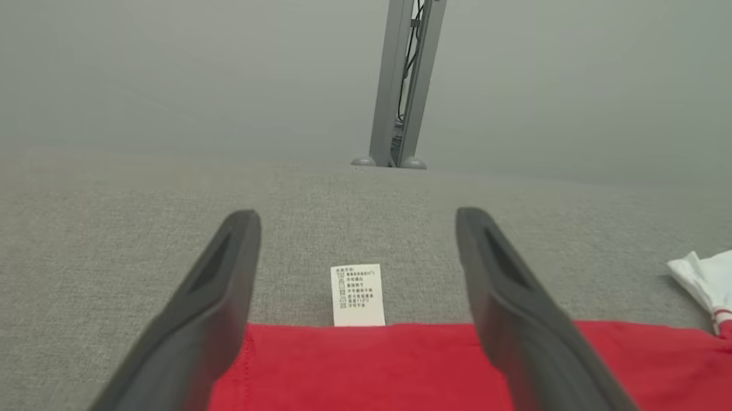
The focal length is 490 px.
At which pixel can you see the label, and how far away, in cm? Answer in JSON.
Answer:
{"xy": [358, 294], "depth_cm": 24.2}

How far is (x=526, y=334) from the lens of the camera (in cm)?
7.4

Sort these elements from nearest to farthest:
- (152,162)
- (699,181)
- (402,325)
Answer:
(402,325)
(152,162)
(699,181)

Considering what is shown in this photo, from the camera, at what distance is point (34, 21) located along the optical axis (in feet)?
1.98

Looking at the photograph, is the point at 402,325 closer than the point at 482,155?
Yes

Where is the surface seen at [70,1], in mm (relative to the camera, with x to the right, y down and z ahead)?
(-366, -253, 591)

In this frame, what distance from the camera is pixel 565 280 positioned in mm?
297

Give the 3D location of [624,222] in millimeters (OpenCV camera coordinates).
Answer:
(201, 13, 379)

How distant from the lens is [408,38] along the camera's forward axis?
25.35 inches

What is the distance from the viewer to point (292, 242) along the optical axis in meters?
0.30

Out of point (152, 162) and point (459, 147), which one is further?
point (459, 147)

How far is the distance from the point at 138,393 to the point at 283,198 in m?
0.29

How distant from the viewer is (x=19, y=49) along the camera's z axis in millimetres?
619

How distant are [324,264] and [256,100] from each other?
0.44 m

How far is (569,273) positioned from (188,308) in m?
0.28

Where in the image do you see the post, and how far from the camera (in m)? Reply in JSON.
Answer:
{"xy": [416, 6], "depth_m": 0.627}

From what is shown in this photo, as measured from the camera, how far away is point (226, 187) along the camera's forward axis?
0.36 m

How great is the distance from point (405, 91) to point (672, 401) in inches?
21.12

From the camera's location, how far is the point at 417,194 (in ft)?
1.25
